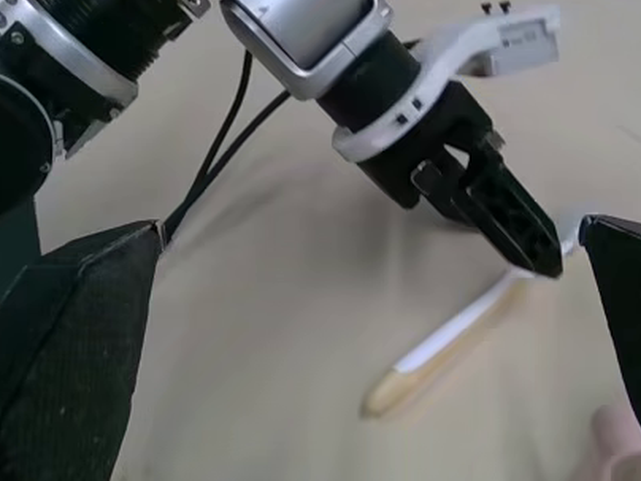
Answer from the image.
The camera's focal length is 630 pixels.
Measured from the camera, point (180, 13) is 26.6cm away.
A string stretched from point (287, 67) to point (157, 470) would measure 19.0cm.
Of point (483, 296) and point (397, 65), the one nearer the lens is point (397, 65).
Point (484, 423) is at a depth of 29.2cm.
The range from the camera to point (157, 470) is 29.3cm.
In camera coordinates, point (365, 154) has a depth of 29.1cm.
As the crow flies, point (484, 423) to point (180, 13) is 22.9cm.
